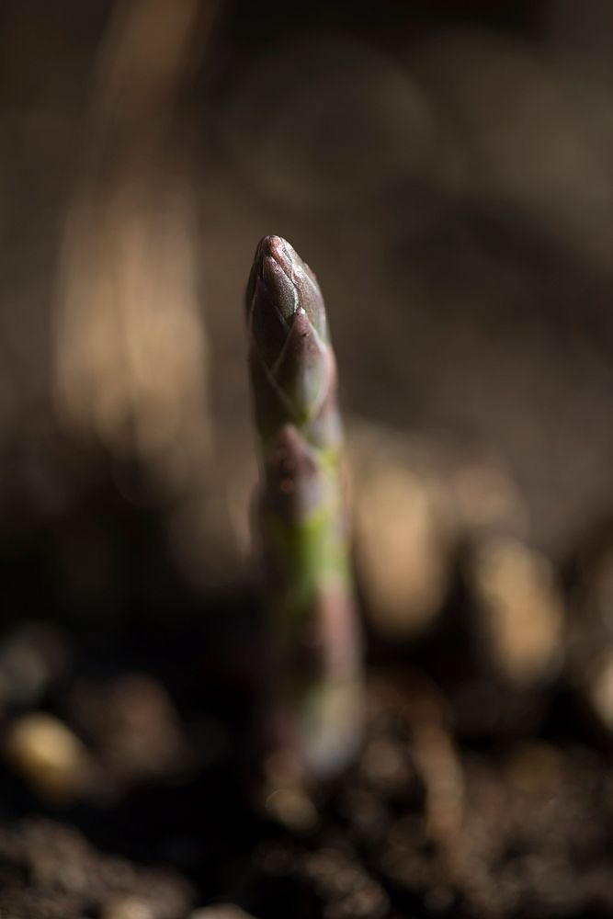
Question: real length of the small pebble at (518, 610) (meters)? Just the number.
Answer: 0.02

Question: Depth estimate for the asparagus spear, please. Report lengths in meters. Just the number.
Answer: 0.16

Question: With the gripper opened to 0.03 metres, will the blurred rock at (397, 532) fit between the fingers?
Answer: yes

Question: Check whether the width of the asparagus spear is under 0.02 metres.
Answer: yes

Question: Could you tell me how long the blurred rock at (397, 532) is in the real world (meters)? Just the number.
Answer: 0.03

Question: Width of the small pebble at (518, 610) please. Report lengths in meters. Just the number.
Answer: 0.01

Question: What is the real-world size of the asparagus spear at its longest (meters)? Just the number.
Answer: 0.06

